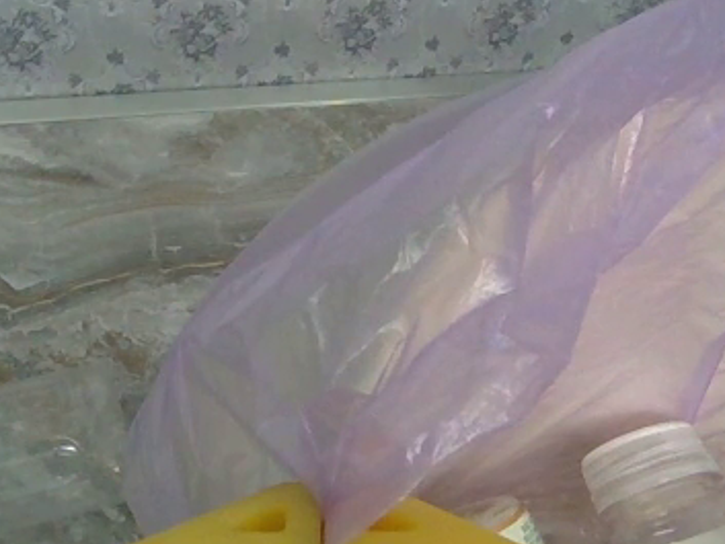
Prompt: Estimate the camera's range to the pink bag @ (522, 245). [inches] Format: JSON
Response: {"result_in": 3.4}

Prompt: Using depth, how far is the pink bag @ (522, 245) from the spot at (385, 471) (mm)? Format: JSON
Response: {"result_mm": 27}

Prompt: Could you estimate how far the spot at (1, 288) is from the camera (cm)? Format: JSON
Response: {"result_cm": 42.9}

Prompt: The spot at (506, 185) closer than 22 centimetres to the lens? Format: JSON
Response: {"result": true}

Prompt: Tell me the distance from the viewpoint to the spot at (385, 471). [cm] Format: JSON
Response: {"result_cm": 7.7}

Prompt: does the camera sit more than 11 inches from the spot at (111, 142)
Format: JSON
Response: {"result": true}

